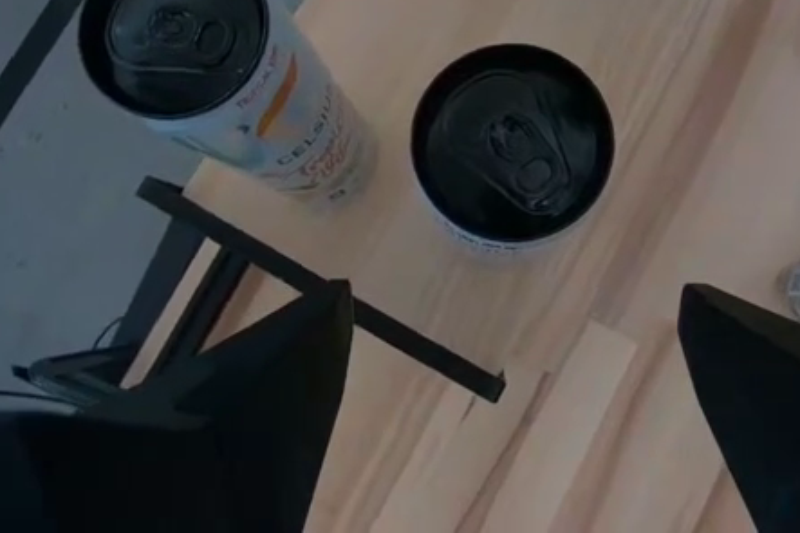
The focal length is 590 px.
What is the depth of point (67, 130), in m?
1.346
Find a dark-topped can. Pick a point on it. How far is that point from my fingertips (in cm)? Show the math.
Where the fingertips would meet: at (533, 315), depth ≈ 11.0 cm
Dark-topped can: at (199, 56), depth ≈ 16.3 cm
Forward = object depth − fingertip depth = 16.3 − 11.0 = 5.3 cm
Right of the fingertips ≈ -8.8 cm
Down from the fingertips ≈ -6.3 cm
Total distance = √(forward² + right² + down²) = √(5.3² + (-8.8)² + (-6.3)²) = 12.1 cm
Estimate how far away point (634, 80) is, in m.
0.319
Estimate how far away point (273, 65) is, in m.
0.169
